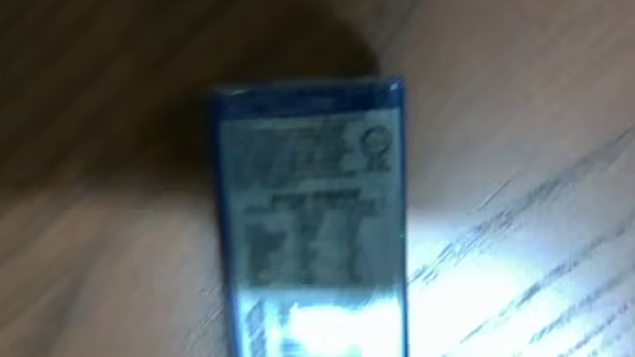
Find the depth of the surface at (297, 245). Use inches.

About 4.7 inches from the camera.

Say whether the surface at (598, 217) sits closer to the lens than the surface at (305, 122) does. True or false?

false

Can you tell me which is farther away, the surface at (266, 150) or the surface at (419, 271)?

The surface at (419, 271) is the more distant one.

